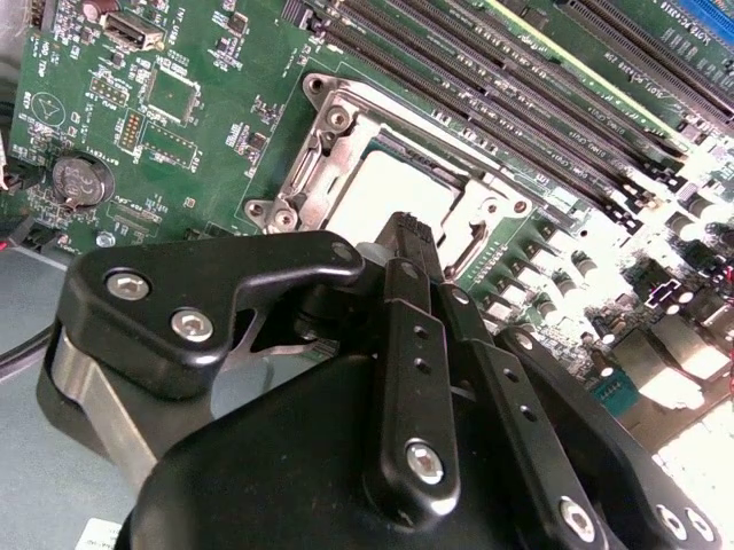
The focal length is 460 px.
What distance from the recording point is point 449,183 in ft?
0.580

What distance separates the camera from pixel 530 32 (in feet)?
0.488

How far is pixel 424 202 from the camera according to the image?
177 millimetres

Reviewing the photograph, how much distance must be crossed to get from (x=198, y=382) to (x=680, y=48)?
18.6cm

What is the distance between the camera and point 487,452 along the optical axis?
0.080 m

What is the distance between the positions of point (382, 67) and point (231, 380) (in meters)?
0.144

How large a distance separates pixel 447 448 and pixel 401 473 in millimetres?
11

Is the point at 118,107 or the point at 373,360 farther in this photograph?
the point at 118,107

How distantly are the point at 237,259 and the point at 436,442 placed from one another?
5.3cm

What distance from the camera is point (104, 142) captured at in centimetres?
17.6

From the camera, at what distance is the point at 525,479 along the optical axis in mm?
70

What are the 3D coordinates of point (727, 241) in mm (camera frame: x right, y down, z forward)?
(154, -13, 191)

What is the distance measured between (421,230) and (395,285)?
4.7cm

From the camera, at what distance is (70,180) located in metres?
0.178

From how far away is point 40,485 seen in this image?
0.133 m

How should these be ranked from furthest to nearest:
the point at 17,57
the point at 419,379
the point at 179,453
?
1. the point at 17,57
2. the point at 419,379
3. the point at 179,453

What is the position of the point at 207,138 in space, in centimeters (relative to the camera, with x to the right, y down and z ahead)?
(-6.1, -5.2, 17.5)

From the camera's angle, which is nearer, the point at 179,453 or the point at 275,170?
the point at 179,453

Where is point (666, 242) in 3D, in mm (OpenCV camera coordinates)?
(131, -13, 195)

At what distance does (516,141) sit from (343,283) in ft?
0.334

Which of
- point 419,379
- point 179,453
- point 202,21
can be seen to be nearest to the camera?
point 179,453

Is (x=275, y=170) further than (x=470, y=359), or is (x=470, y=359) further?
(x=275, y=170)

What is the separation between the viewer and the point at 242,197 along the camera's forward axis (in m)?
0.187
